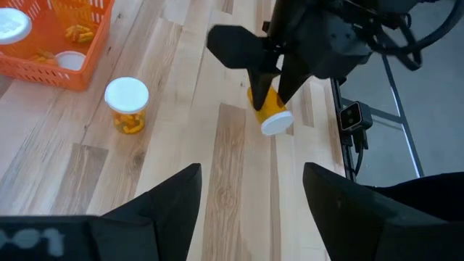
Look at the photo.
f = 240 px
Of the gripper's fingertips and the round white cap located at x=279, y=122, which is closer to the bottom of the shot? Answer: the gripper's fingertips
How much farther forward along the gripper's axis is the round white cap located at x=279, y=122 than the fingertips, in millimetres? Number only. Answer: 204
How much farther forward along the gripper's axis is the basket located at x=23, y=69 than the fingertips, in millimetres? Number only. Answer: 173
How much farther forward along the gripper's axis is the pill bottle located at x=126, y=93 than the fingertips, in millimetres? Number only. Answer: 161
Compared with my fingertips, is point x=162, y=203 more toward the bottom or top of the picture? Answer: bottom
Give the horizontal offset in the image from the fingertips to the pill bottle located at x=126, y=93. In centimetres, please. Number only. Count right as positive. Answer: -12.9
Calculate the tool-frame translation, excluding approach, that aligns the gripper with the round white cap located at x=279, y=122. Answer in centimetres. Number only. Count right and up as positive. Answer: (5.0, -3.9)
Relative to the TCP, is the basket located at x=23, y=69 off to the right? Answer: nope
